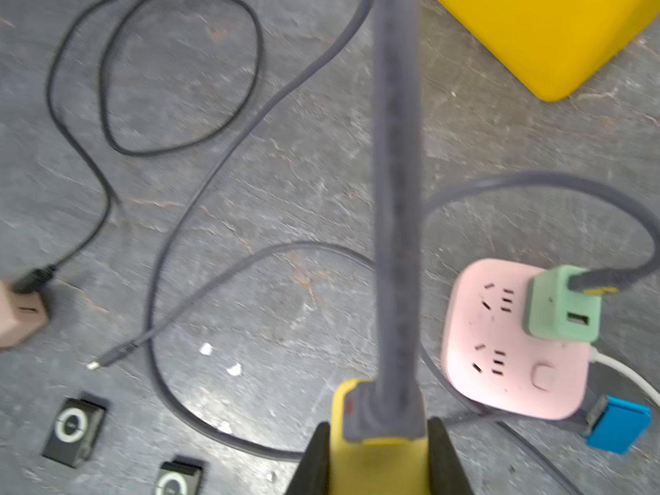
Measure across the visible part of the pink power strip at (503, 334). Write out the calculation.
Actual span: about 10.0 cm
Edge pixels: (445, 323), (590, 352)
Apparent span = sqrt((590 - 445)^2 + (352 - 323)^2) = 148 px
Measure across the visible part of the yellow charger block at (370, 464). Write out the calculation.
Actual span: about 2.4 cm
Edge pixels: (330, 464), (428, 464)
Apparent span = 428 - 330 = 98 px
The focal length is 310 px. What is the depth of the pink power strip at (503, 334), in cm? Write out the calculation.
Depth = focal length * actual span / apparent span = 310 * 10.0 / 148 = 20.9 cm
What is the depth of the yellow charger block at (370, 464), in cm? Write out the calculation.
Depth = focal length * actual span / apparent span = 310 * 2.4 / 98 = 7.6 cm
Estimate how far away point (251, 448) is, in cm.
23.9
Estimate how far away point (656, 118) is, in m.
0.282
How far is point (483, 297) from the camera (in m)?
0.225
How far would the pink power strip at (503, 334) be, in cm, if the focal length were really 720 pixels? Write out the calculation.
Depth = focal length * actual span / apparent span = 720 * 10.0 / 148 = 48.6 cm
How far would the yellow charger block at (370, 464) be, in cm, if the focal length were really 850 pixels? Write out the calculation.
Depth = focal length * actual span / apparent span = 850 * 2.4 / 98 = 20.8 cm
